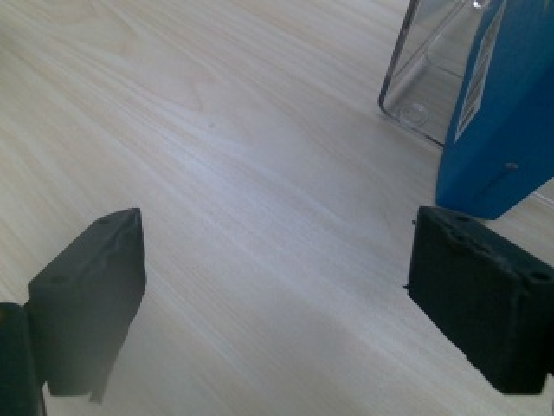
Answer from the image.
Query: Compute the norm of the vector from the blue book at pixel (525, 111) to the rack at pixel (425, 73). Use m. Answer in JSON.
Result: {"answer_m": 0.117}
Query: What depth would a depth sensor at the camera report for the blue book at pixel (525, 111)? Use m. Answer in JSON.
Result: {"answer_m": 0.122}
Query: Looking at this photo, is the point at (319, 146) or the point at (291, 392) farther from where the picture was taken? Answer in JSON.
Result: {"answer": "point at (319, 146)"}
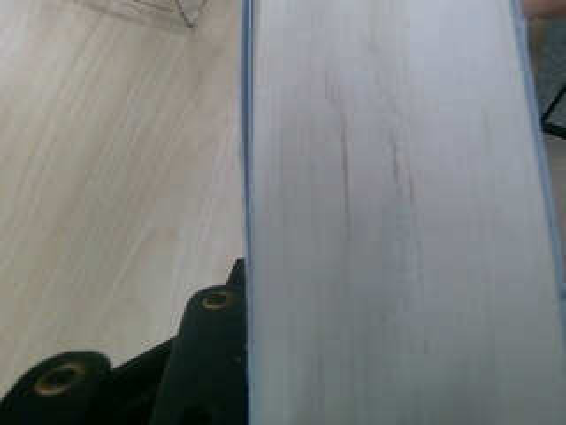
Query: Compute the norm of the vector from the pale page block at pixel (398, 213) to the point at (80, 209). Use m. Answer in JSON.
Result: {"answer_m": 0.304}
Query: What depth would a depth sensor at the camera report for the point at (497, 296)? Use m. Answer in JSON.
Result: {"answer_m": 0.057}
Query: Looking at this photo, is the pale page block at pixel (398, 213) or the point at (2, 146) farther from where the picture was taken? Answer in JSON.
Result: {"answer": "point at (2, 146)"}
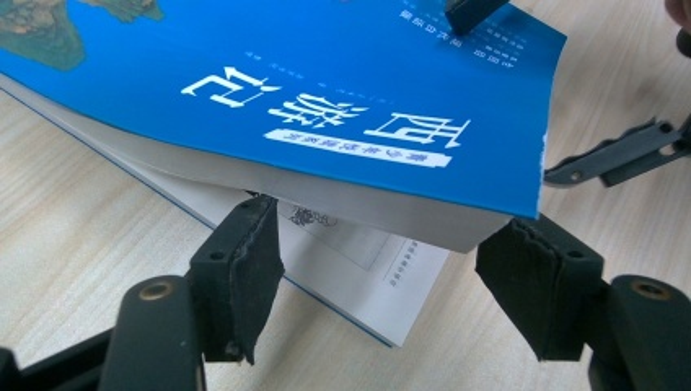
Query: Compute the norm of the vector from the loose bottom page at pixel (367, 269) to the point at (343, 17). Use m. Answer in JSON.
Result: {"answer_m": 0.116}
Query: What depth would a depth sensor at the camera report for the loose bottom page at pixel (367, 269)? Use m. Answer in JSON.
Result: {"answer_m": 0.156}
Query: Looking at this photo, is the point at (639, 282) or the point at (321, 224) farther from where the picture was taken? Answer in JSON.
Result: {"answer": "point at (321, 224)"}
